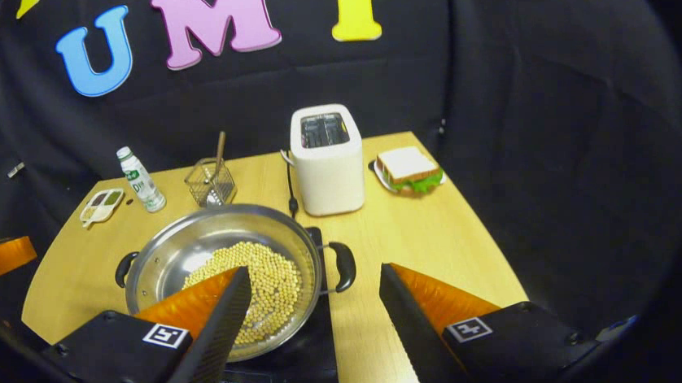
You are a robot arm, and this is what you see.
**Question:** What is the direct line distance between the pot near (180,252) and the worktop near (424,240)?
**Answer:** 0.419 meters

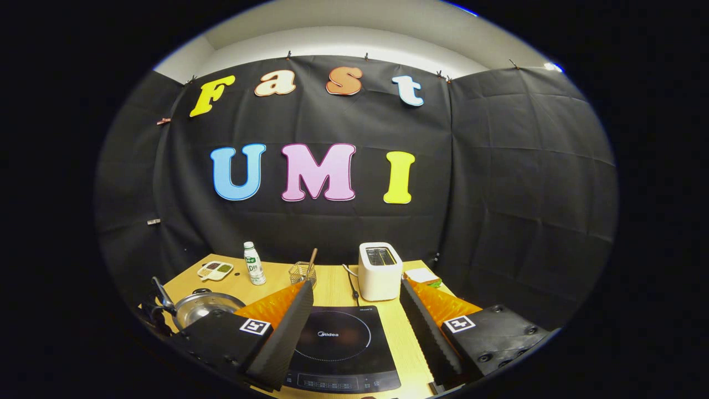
**Question:** What is the direct line distance between pixel (340,152) and the toaster near (380,270)?
**Answer:** 0.657 meters

